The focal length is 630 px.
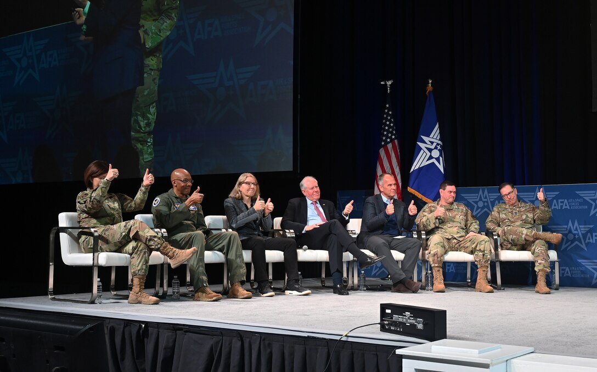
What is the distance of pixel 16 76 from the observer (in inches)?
314

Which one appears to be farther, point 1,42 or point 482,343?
point 1,42

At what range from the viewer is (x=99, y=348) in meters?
2.58

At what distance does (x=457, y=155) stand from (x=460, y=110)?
0.52 m

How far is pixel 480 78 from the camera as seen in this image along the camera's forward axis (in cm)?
705

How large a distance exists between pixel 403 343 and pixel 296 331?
22.0 inches

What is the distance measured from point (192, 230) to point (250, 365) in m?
2.03

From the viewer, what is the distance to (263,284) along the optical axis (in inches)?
196

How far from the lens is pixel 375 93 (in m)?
7.84

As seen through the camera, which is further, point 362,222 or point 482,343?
point 362,222

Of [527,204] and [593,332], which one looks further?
[527,204]

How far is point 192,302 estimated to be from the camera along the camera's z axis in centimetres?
447

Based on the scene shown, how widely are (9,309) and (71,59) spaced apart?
14.2 feet

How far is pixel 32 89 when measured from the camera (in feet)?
25.7

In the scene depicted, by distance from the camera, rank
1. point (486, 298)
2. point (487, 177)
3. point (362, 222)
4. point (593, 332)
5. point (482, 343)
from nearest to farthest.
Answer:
point (482, 343)
point (593, 332)
point (486, 298)
point (362, 222)
point (487, 177)

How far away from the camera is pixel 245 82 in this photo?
6.70m

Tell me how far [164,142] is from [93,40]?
5.10 ft

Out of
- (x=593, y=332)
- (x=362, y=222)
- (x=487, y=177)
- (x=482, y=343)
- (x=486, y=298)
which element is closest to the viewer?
(x=482, y=343)

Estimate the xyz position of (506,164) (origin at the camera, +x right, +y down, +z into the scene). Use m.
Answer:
(2.27, -0.23, 6.82)

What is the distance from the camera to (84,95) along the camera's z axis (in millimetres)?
7410

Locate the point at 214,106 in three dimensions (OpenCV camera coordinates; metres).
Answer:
(-0.92, -0.86, 6.81)

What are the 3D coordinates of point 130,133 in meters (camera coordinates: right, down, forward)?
(-1.91, -0.60, 7.09)

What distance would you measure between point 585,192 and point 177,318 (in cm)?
422
